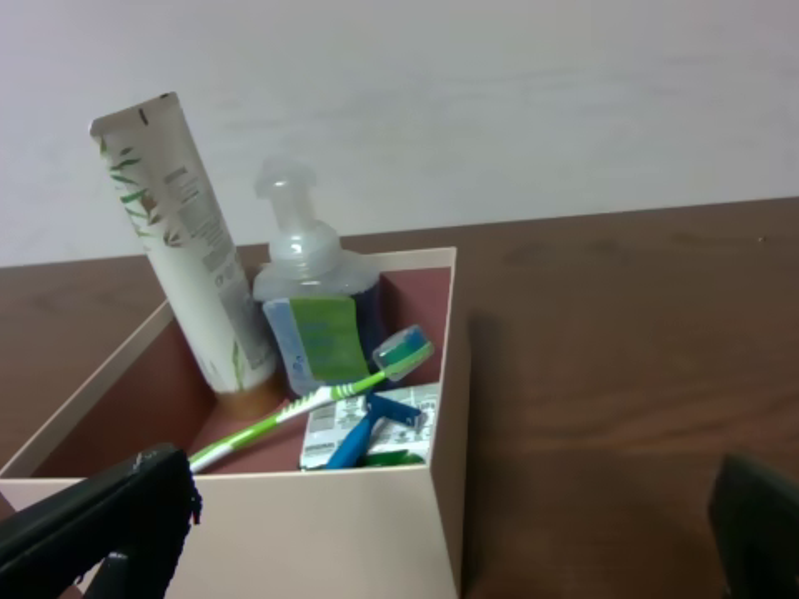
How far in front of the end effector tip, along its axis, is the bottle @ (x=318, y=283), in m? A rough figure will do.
I'd say 0.22 metres.

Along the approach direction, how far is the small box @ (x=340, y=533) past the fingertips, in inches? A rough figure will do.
About 3 inches, forward only.

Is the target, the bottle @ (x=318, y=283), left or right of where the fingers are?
Hmm, left.

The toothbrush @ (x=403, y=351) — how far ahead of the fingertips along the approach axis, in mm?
217 millimetres along the approach axis.

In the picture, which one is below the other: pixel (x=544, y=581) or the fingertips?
Pixel (x=544, y=581) appears below the fingertips in the picture.

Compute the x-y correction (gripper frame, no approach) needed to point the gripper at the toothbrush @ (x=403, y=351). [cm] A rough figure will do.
It's 3 centimetres to the left and 10 centimetres down.

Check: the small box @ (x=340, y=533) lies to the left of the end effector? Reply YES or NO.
YES.

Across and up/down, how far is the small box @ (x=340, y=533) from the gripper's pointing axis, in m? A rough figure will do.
In the tool frame, pointing the fingers straight at the small box @ (x=340, y=533) calls for a shift of 0.04 metres to the left and 0.11 metres down.

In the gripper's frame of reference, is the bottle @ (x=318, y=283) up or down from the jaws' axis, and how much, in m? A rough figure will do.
For the arm to point straight at the bottle @ (x=318, y=283), its up/down shift in gripper coordinates is 0.05 metres down.

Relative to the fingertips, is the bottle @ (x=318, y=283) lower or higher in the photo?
The bottle @ (x=318, y=283) is higher in the photo.

